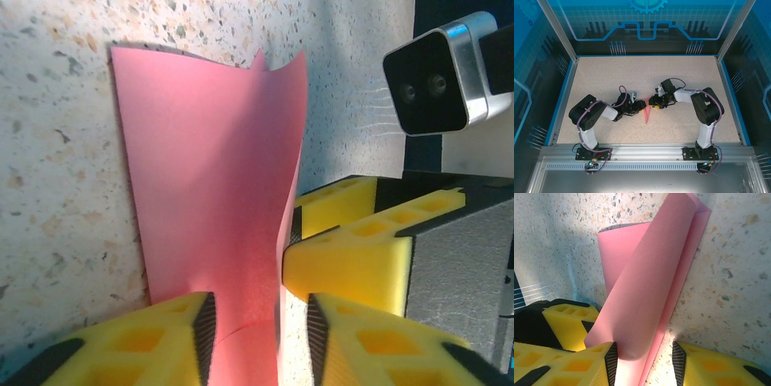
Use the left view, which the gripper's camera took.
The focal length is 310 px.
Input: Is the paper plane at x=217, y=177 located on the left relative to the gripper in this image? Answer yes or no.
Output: yes
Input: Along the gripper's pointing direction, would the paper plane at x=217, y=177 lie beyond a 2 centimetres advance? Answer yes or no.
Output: yes
